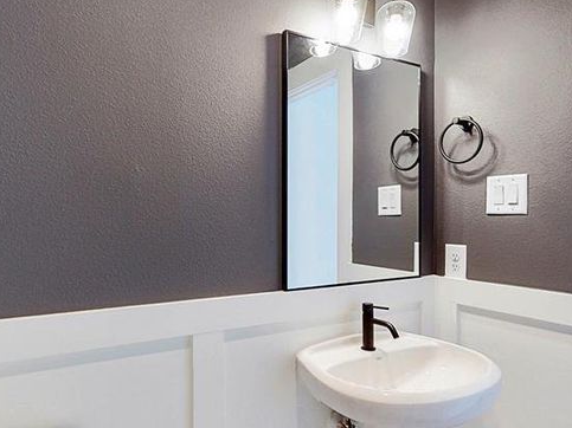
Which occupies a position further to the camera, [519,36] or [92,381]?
[519,36]

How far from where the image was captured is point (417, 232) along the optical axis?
1623 millimetres

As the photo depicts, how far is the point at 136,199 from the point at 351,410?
73 centimetres

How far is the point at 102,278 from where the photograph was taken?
3.38 ft

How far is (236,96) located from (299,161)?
27cm

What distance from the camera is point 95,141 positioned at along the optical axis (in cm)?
102

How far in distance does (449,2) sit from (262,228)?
1.11 meters

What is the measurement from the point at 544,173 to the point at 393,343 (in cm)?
69

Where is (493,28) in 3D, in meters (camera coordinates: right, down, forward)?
(0.68, -0.61, 1.51)

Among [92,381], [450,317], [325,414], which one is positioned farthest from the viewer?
[450,317]

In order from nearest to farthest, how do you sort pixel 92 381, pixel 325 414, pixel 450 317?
pixel 92 381 → pixel 325 414 → pixel 450 317

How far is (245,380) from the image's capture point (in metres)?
1.22

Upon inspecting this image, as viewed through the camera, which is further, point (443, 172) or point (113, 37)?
point (443, 172)

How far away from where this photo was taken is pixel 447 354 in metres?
1.35

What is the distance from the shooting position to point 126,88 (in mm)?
1064

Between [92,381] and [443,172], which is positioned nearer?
[92,381]

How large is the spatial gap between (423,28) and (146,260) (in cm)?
130

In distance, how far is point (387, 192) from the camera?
1565 millimetres

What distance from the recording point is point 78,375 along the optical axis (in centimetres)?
99

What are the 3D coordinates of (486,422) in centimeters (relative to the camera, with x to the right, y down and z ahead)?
(66, 70, 151)

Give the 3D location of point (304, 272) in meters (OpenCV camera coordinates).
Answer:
(0.05, 0.18, 1.33)

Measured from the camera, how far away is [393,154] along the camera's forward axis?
1586mm

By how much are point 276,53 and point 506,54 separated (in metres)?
0.75
